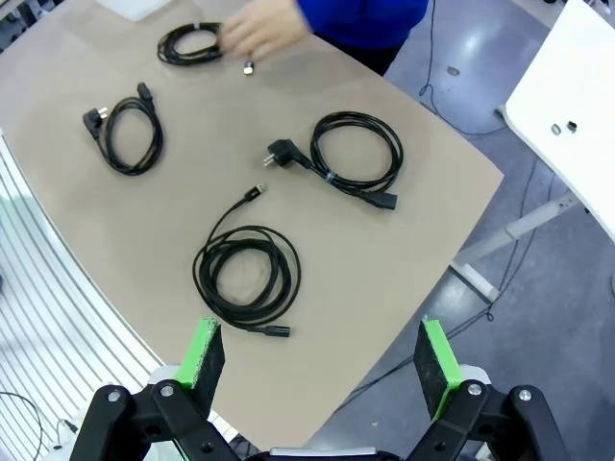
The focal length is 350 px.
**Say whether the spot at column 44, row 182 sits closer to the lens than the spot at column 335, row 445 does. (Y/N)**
Y

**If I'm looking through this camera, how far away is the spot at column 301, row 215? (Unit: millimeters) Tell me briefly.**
Around 502 mm.

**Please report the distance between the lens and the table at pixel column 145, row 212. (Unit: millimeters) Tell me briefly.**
486 mm, roughly.

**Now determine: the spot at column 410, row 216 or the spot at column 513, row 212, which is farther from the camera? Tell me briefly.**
The spot at column 513, row 212, by depth.

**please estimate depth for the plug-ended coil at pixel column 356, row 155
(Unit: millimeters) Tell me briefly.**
Estimated at 537 mm.

